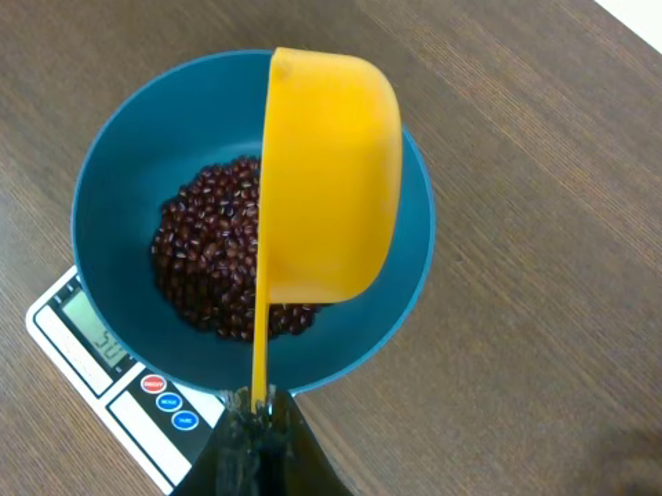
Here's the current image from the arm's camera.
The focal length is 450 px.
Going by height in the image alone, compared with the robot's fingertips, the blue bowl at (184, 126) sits higher.
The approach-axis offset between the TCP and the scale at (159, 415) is 129 mm.
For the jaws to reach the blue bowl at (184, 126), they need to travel 48 mm left, 29 mm up and 184 mm forward.
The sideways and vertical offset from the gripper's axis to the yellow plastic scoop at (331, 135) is 14 mm right and 52 mm up.
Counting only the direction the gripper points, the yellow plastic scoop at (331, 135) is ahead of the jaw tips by 29 mm.
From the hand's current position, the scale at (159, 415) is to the left.
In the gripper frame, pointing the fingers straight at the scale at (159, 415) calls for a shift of 66 mm left and 131 mm down.
